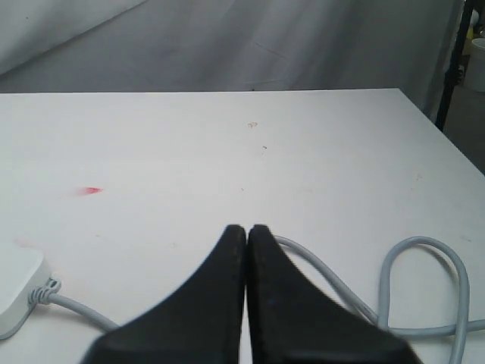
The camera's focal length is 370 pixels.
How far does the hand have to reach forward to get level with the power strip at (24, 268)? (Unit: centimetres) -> 15.2 cm
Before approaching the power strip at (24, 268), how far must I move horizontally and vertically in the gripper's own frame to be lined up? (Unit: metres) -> 0.171 m to the left / 0.106 m down
